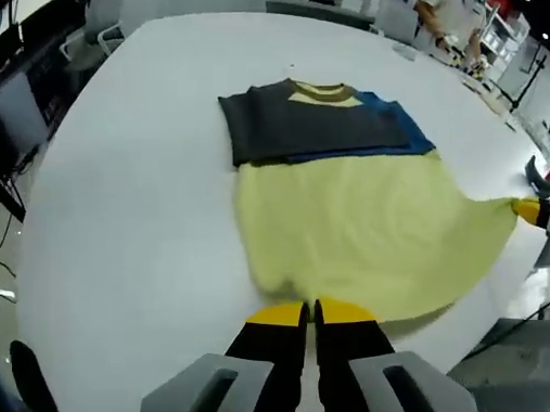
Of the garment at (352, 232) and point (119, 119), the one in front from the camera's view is the garment at (352, 232).
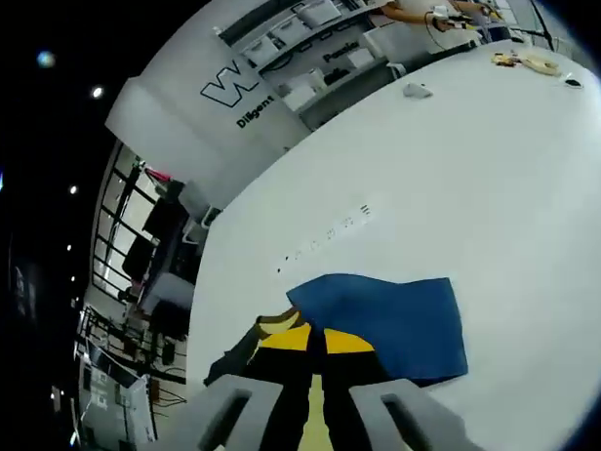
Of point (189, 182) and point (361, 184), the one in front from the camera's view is point (361, 184).
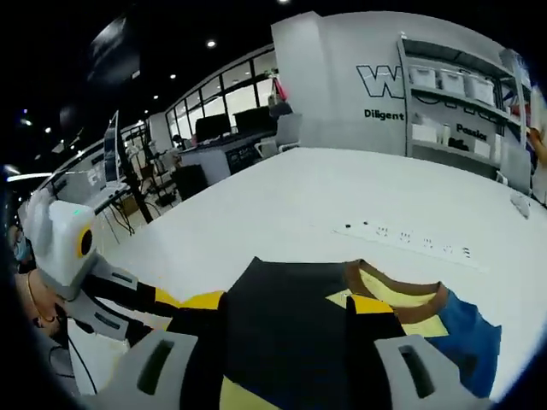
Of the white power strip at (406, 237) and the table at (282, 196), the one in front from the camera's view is the white power strip.
